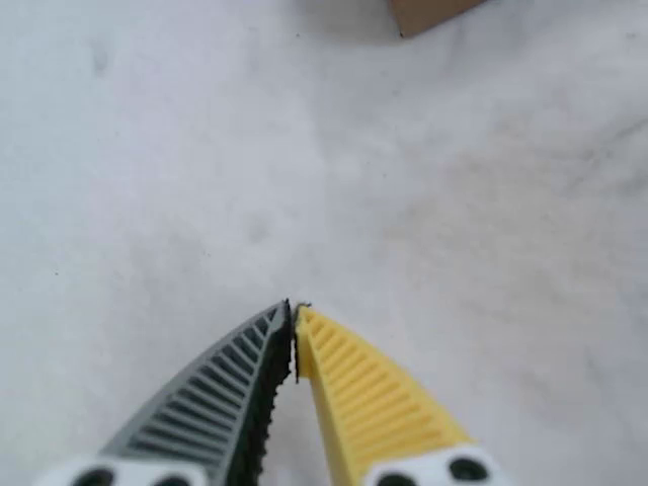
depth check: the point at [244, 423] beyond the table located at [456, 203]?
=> no
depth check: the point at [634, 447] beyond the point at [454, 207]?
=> no
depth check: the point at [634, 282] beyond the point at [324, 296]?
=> no
